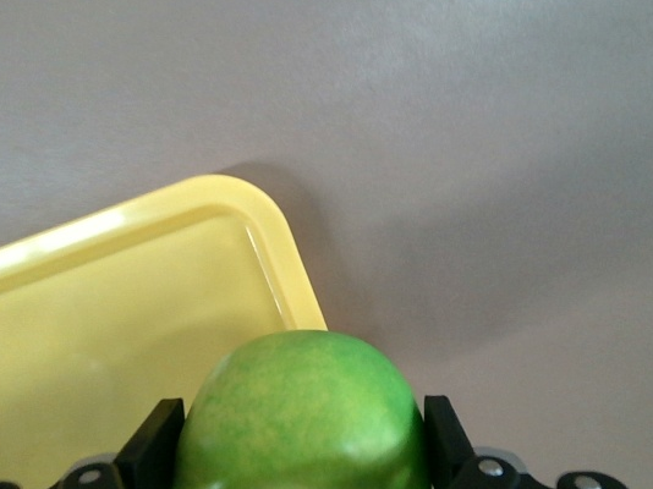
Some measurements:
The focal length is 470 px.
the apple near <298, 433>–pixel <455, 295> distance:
16 centimeters
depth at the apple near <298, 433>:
13 centimeters
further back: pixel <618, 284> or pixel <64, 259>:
Pixel <618, 284>
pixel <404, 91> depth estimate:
24 centimeters
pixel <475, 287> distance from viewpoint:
27 centimeters
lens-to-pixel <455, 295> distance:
27 centimeters
